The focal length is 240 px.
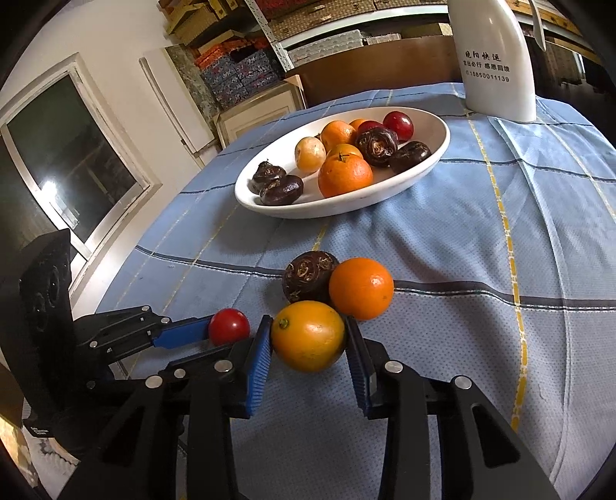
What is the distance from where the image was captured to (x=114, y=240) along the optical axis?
0.904 m

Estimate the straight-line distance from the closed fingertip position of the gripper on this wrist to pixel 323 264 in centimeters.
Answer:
4.3

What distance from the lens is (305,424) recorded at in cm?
10.9

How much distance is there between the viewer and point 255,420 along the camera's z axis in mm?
118

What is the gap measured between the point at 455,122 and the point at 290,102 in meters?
1.047

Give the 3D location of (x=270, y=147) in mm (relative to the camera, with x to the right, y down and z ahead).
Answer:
(-60, -174, 326)

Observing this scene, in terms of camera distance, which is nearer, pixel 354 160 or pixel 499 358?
pixel 499 358

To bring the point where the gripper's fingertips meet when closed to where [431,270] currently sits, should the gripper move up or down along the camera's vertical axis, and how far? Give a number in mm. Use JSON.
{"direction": "up", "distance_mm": 31}

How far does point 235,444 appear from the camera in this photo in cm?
11.0

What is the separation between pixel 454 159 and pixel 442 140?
0.141ft

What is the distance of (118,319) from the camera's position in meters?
0.137

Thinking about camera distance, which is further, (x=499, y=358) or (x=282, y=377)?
(x=282, y=377)

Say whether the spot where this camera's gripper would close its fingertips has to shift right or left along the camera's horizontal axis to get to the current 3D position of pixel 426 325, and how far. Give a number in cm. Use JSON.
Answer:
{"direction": "right", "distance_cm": 6.5}

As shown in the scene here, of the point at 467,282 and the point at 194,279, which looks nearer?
the point at 467,282

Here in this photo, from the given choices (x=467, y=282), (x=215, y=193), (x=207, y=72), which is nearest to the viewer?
(x=467, y=282)

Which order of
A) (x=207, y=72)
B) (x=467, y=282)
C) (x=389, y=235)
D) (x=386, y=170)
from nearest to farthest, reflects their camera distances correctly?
(x=467, y=282), (x=389, y=235), (x=386, y=170), (x=207, y=72)

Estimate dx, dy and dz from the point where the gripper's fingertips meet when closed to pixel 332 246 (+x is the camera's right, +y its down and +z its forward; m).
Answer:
(0.017, -0.049, 0.058)

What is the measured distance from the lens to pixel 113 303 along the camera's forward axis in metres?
0.301

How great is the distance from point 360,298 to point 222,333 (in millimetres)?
91

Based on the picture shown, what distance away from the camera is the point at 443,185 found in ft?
0.606

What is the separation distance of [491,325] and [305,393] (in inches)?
4.42

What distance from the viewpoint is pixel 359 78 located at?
863mm

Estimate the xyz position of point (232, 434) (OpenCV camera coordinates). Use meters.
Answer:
(-0.049, 0.109, 0.115)

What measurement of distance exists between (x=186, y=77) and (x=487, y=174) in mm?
1716

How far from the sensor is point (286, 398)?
0.123m

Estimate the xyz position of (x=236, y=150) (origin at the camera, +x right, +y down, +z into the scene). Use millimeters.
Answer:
(-186, -284, 537)

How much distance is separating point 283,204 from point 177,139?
54.99 inches
